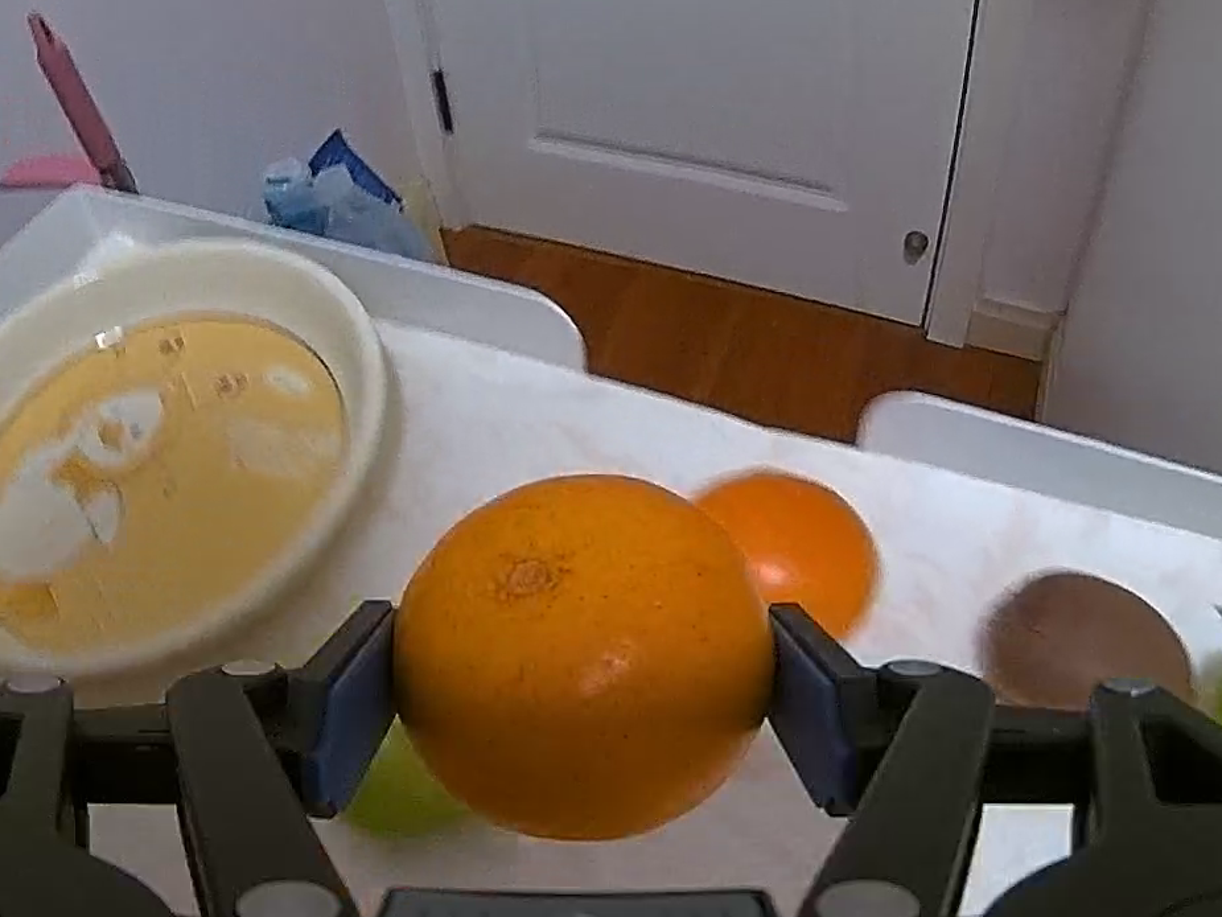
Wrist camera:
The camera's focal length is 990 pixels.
**If the aim is to nudge the smaller orange fruit seen at [806, 549] so it ends up further from the big orange seen at [581, 654], should the gripper contact the smaller orange fruit seen at [806, 549] on its right or left side from the camera's perspective?**
Left

**If the goal is to get the smaller orange fruit seen at [806, 549] nearer the photo's vertical midline, should I tap its left or right side?**
Right

**If I tell someone to run a cable straight from the camera to one object, which needs less cable, the big orange seen at [581, 654] or the smaller orange fruit seen at [806, 549]?**
The big orange

**Flicking between left and right images of a stereo camera here, which would appear to jump more: the brown kiwi-like fruit seen at [1083, 634] or the big orange seen at [581, 654]?**
The big orange

**Would a person facing the camera need to reach to their right to get the brown kiwi-like fruit seen at [1083, 634]?**
No

**From the camera's view, the space between the brown kiwi-like fruit seen at [1083, 634] and the big orange seen at [581, 654] lies on which side of the big orange seen at [581, 654], left or right?**
Right

